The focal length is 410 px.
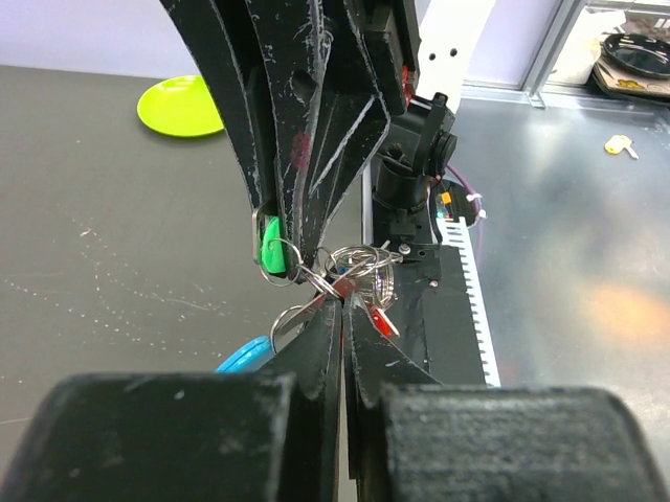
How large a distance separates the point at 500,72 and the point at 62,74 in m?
0.723

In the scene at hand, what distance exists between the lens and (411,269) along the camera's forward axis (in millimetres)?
454

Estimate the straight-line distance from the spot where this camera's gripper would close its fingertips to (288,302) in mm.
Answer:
280

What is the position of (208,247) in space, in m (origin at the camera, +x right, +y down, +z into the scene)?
(-0.147, -0.005, 0.456)

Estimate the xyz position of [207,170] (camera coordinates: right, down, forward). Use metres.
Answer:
(-0.172, -0.105, 0.530)

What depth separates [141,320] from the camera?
396mm

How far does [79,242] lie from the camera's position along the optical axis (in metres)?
0.447

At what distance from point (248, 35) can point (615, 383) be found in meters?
0.445

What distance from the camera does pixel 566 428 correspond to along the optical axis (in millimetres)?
31

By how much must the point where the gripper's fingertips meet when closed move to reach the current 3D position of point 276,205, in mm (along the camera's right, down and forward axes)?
(-24, -36, 1)

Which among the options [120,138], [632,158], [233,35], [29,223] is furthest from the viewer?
[632,158]

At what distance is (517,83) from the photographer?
71.5 centimetres

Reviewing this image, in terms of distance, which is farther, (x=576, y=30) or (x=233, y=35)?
(x=576, y=30)

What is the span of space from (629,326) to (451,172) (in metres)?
0.280

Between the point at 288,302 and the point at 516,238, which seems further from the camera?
the point at 516,238

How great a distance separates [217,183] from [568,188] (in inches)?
18.79

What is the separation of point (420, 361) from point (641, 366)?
0.745 ft

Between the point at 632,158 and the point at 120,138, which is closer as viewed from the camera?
the point at 120,138

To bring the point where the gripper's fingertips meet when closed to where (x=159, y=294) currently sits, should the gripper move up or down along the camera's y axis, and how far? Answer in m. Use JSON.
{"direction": "down", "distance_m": 0.025}

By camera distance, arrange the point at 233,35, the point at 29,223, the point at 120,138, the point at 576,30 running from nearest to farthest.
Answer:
the point at 233,35
the point at 29,223
the point at 120,138
the point at 576,30

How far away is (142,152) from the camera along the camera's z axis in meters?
0.544

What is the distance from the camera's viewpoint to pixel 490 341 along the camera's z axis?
410mm

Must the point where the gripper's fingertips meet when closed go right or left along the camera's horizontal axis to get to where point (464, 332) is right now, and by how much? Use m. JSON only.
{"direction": "right", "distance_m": 0.124}

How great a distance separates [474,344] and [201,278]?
0.945ft

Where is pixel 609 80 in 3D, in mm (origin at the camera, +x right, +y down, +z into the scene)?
(466, -297, 699)

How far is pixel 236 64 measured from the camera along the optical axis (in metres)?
0.123

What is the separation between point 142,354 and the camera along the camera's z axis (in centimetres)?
37.6
